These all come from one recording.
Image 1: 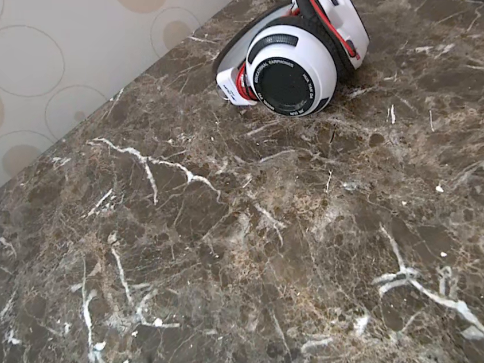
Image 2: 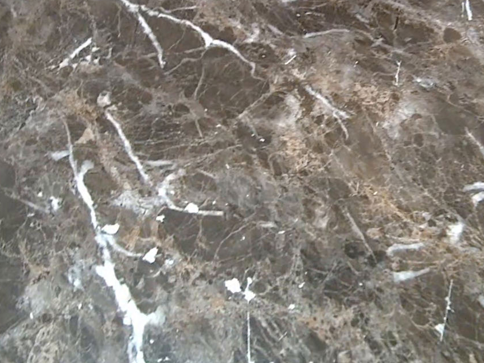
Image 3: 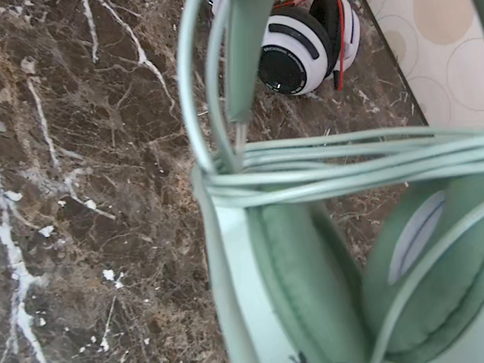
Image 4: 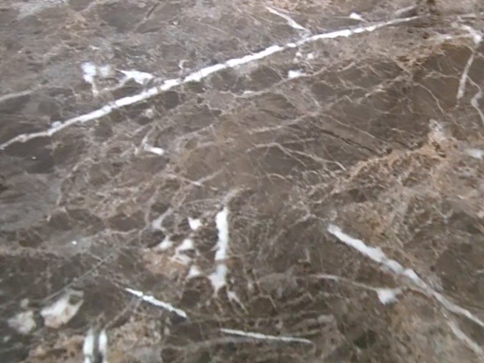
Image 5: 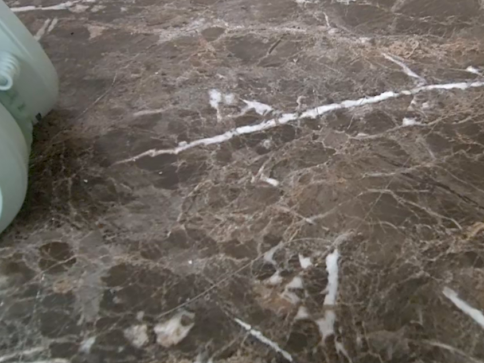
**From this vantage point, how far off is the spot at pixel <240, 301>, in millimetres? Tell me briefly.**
Close to 181 millimetres.

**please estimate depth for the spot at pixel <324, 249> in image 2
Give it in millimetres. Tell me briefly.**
249 millimetres from the camera.

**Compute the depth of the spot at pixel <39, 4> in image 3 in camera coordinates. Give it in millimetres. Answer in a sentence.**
The camera is 435 millimetres from the spot at pixel <39, 4> in image 3.

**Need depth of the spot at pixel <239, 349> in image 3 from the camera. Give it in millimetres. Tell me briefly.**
Around 93 millimetres.

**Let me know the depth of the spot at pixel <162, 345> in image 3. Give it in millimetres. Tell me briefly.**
Roughly 392 millimetres.

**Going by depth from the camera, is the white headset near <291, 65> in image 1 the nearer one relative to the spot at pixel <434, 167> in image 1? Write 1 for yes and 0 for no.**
0

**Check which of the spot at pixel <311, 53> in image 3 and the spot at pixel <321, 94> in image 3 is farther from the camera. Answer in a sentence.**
The spot at pixel <321, 94> in image 3 is deeper.

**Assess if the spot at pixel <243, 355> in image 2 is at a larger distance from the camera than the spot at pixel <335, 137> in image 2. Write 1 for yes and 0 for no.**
0

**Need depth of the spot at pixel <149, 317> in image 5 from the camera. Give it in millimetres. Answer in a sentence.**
I'd say 184 millimetres.

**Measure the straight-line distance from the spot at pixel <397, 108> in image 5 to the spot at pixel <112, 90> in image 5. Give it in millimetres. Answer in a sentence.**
They're about 183 millimetres apart.

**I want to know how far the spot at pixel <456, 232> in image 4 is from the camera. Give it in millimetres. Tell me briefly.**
Around 181 millimetres.

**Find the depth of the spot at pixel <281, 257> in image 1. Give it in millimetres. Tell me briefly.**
Depth: 335 millimetres.

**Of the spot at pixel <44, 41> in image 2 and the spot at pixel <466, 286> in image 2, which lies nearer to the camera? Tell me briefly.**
The spot at pixel <466, 286> in image 2, it seems.

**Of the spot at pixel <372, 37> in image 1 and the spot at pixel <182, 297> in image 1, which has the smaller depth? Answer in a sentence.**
The spot at pixel <182, 297> in image 1 is nearer.

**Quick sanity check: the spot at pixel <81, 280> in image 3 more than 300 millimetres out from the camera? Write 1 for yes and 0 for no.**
1

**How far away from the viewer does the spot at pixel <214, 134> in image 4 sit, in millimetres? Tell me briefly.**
Looks like 226 millimetres.

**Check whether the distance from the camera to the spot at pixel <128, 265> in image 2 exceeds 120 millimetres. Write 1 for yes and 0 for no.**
1

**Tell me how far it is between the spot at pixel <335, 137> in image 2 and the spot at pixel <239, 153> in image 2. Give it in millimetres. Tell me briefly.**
Around 74 millimetres.

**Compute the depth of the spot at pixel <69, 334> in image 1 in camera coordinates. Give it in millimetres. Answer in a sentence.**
It's about 410 millimetres away.

